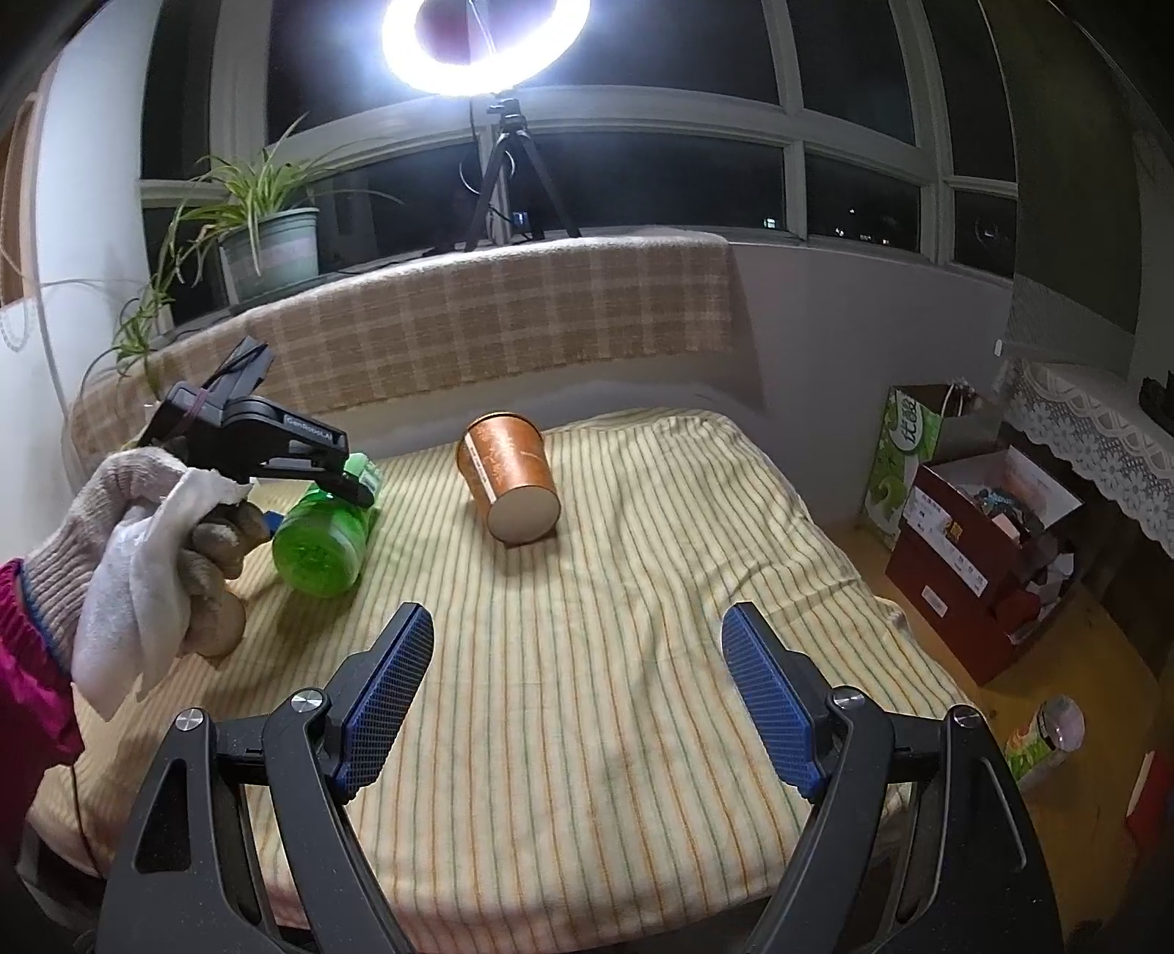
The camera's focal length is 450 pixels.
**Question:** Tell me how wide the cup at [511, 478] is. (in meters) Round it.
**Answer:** 0.06 m.

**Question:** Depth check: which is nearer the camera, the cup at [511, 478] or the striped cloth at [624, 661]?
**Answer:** The striped cloth.

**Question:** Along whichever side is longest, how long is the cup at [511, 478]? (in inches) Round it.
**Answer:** 4 in.

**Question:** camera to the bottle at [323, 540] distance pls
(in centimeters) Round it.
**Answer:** 25 cm.

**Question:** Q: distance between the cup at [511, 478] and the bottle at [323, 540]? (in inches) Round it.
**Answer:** 5 in.

